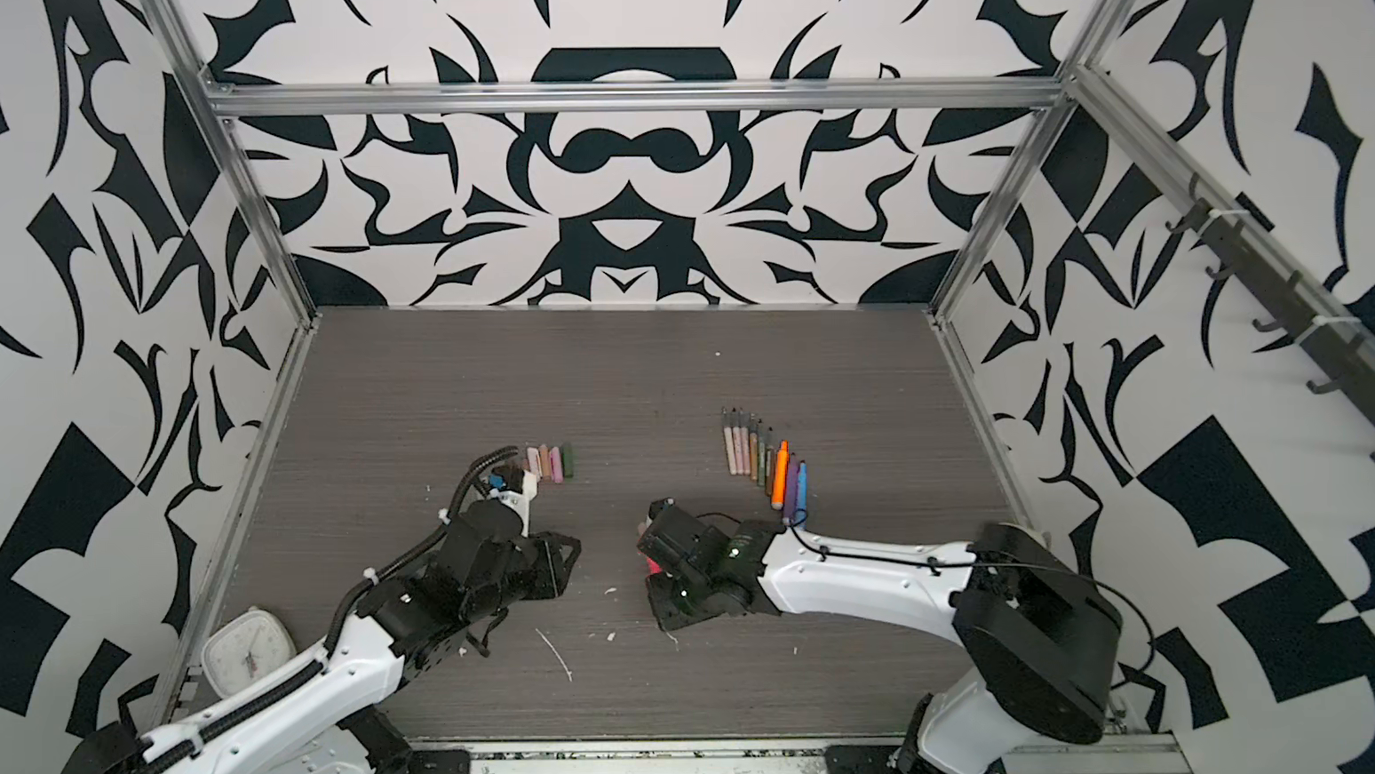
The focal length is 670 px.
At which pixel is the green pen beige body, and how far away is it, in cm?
(727, 418), 107.9 cm
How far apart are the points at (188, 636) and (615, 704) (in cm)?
58.3
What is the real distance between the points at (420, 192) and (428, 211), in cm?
4.1
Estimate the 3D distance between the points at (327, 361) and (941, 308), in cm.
113.0
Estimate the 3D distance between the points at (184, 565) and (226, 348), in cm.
32.5
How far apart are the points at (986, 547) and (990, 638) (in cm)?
7.3
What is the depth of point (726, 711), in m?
0.808
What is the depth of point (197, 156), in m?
0.989
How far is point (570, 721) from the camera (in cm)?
80.2
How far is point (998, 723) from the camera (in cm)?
54.0
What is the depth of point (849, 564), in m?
0.553
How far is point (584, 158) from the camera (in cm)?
104.3
